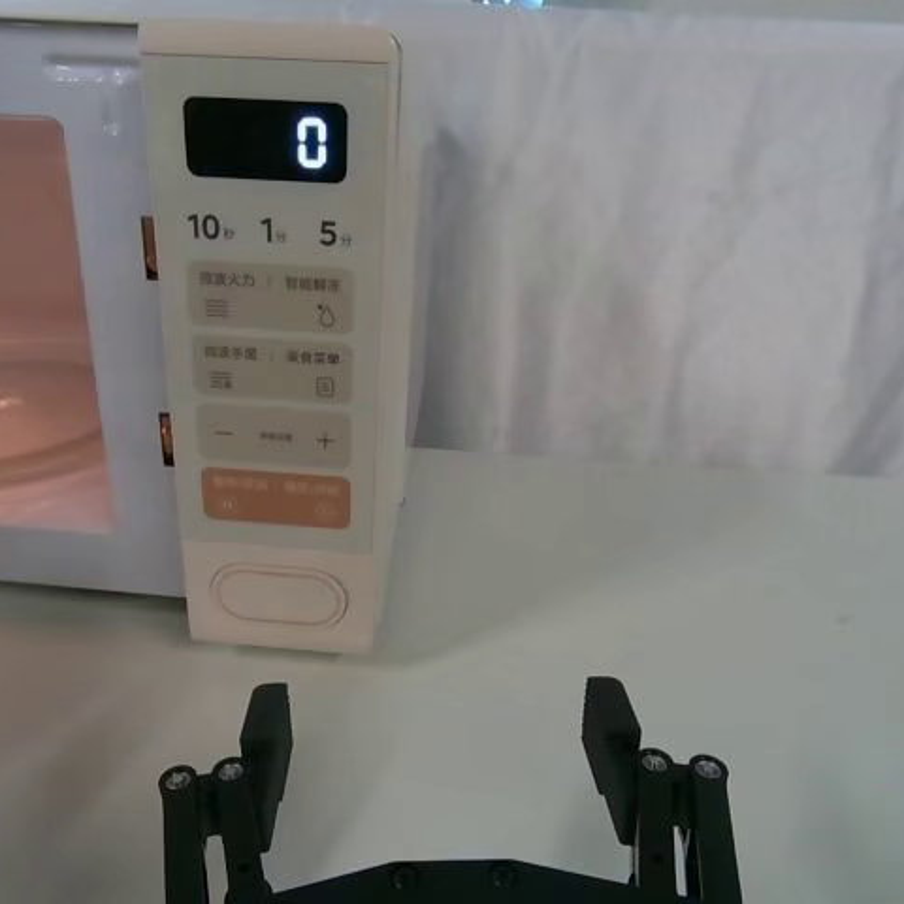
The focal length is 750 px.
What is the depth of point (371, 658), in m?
0.339
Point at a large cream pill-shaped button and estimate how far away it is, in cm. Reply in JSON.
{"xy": [277, 596], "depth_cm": 30.8}
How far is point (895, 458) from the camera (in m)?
0.608
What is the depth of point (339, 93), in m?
0.228
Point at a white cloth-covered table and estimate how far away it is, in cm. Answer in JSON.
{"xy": [705, 620], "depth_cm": 37.8}
